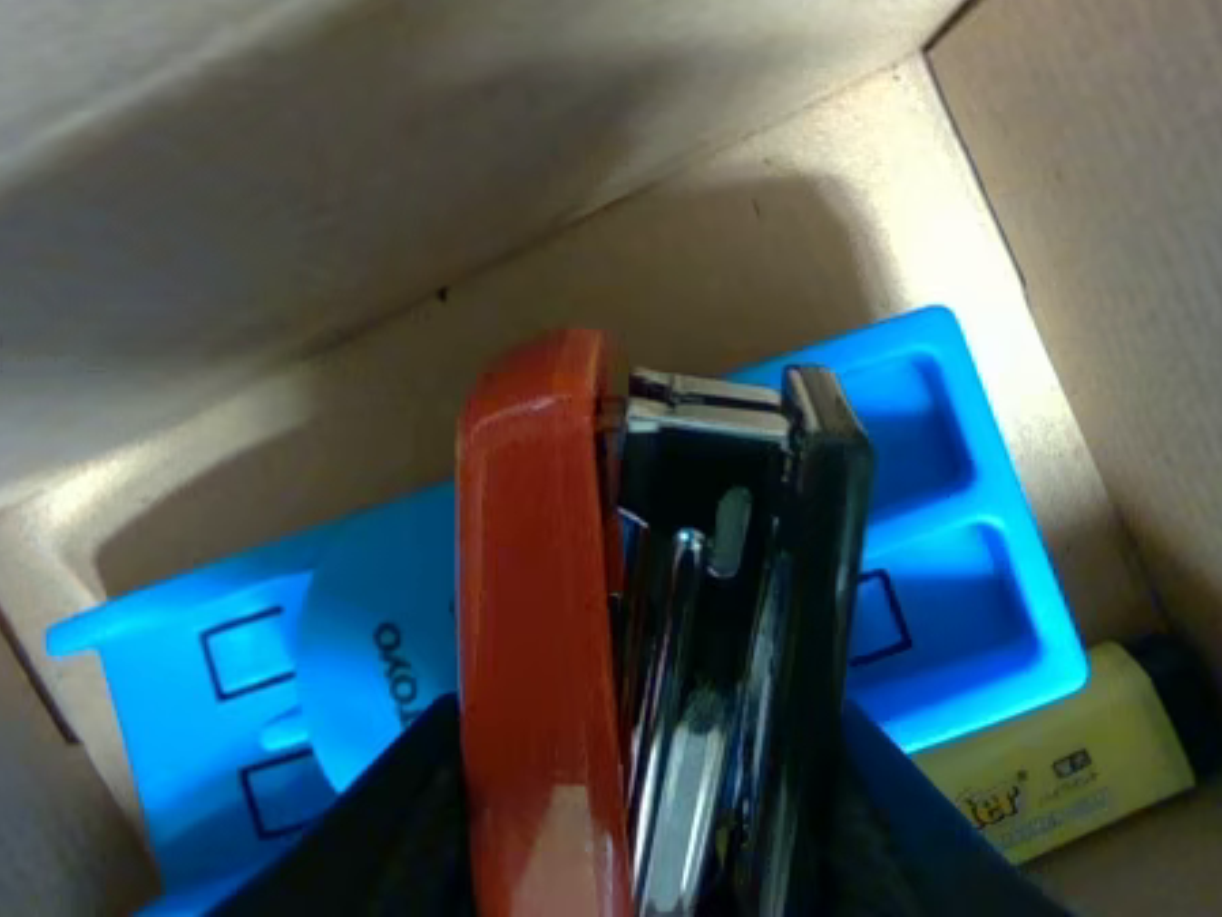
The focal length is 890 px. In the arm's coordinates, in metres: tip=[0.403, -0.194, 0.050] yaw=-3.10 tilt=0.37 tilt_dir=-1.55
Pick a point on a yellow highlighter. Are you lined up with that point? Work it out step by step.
Yellow highlighter: at (1073, 765)
Going straight down, the gripper lands at: (627, 741)
Error right in the picture ≈ 0.069 m
Error up in the picture ≈ -0.021 m
Picture right, in the arm's axes = (cos(yaw), sin(yaw)) = (cos(-3.10), sin(-3.10)) = (-0.999, -0.042)
Picture up, in the arm's axes = (-sin(yaw), cos(yaw)) = (0.042, -0.999)
Move = error right × picture right + error up × picture up = 0.069 × (-0.999, -0.042) + (-0.021) × (0.042, -0.999) = (-0.070, 0.018) m
Goal = tip + move = (0.403, -0.194) + (-0.070, 0.018) = (0.333, -0.176) m
Length of the move = √((-0.070)² + 0.018²) = 0.072 m
Lined up (within 0.02 m)? 0.072 ≥ 0.02, so no
